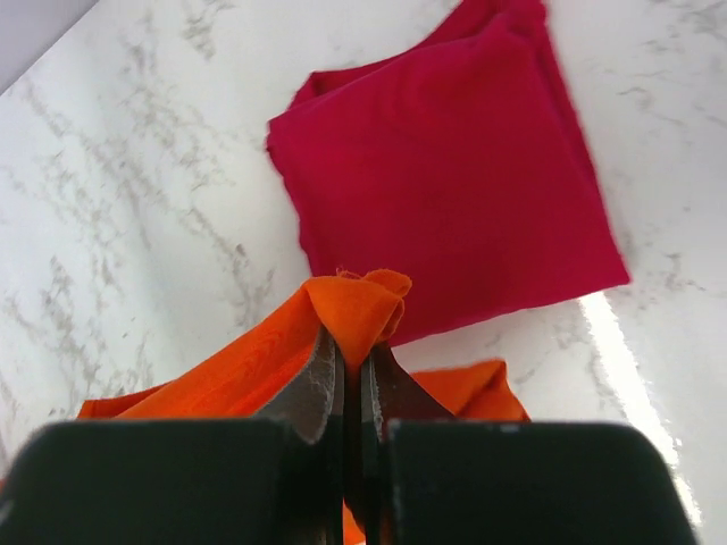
The distance separating the surface at (115, 50) and the surface at (465, 261) is roughly 17.1 inches.
The surface at (115, 50) is more remote from the camera than the surface at (616, 335) by 6.7 inches.
Relative to the surface at (406, 118), the surface at (72, 338) is further back by 8.2 inches.
Seen from the camera, the surface at (556, 61) lies at a depth of 11.5 inches.
